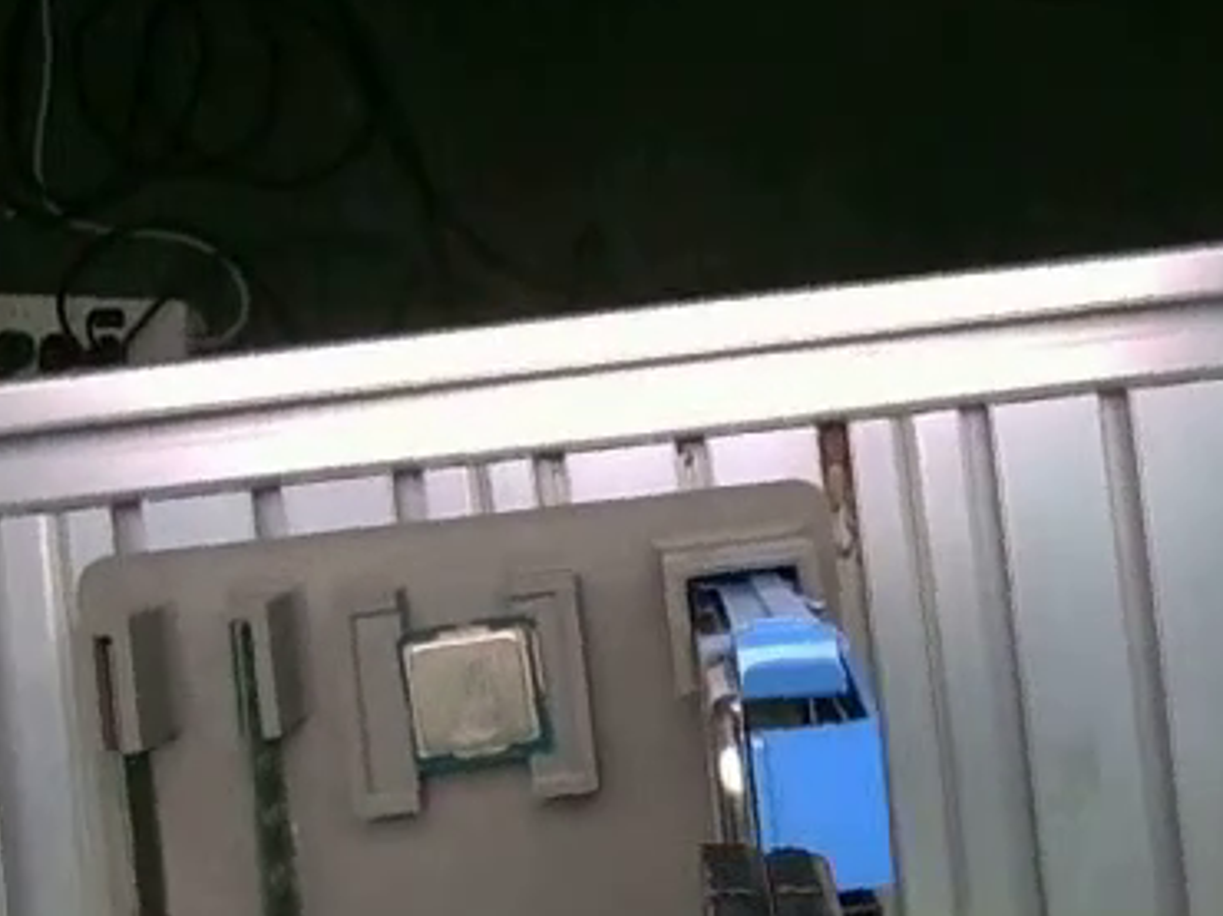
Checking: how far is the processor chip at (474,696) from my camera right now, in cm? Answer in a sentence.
From the lens, the processor chip at (474,696) is about 34.3 cm away.
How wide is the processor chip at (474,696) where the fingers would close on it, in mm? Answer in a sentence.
The breadth of the processor chip at (474,696) is about 33 mm.
